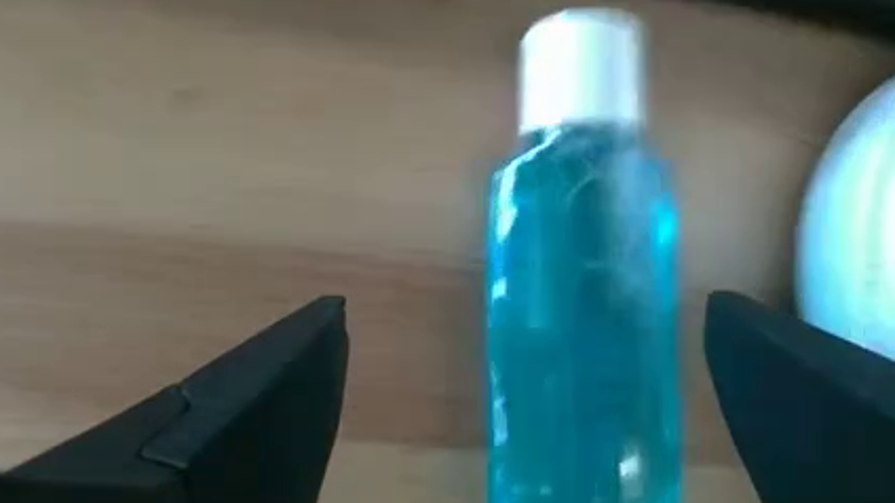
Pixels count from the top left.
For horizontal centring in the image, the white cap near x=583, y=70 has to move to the left.
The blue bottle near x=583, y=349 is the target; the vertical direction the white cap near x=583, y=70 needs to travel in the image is down.
